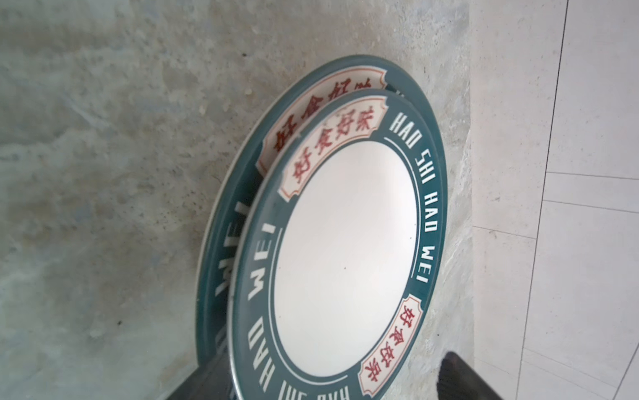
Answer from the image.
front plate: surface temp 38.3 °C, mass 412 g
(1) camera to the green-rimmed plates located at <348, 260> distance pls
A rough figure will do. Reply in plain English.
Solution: Around 160 millimetres.
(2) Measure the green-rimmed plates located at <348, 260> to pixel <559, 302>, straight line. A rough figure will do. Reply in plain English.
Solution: approx 405 millimetres
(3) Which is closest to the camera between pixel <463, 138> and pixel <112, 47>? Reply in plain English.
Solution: The nearer one is pixel <112, 47>.
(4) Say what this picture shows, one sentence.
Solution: A close view of two overlapping green-rimmed plates with red Chinese characters on a grey stone-like surface, with pale tiles to the right.
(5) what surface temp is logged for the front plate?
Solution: 38.3 °C
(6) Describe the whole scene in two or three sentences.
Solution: Two round plates with white centers and dark green rims overlap on a mottled grey stone-like surface. Their rims carry white lettering and cream panels with red Chinese characters. Pale tiles with dark seams run along the right side, and dark gripper tips show at the bottom edge.
